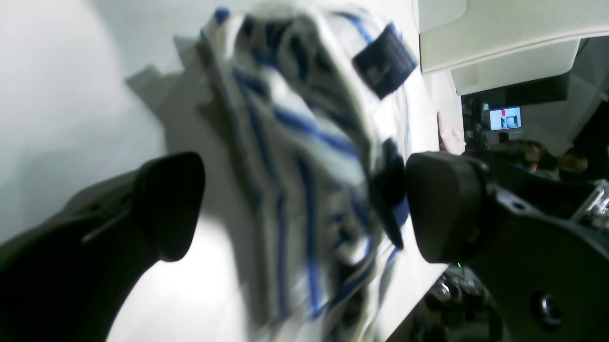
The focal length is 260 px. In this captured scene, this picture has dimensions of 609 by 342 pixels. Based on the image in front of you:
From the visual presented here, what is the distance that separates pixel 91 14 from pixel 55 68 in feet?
0.085

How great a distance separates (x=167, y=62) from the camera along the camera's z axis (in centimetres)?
11.7

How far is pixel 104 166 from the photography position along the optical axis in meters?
0.096

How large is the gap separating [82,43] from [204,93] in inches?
1.91

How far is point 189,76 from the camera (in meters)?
0.125

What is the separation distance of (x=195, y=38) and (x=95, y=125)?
0.211 ft

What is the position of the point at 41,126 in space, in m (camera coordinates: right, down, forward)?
(-0.088, -0.016, 0.083)

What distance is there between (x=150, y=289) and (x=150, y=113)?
2.87 inches

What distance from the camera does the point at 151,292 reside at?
104 mm

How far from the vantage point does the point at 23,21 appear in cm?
8.0

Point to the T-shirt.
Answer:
(304,156)

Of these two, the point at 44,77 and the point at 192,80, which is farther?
the point at 192,80

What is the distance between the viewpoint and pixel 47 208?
83 mm

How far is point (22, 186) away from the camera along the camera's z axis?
78 mm

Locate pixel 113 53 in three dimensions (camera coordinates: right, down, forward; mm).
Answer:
(-78, -48, 101)

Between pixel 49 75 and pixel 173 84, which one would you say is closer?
pixel 49 75

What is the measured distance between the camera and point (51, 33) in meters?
0.087
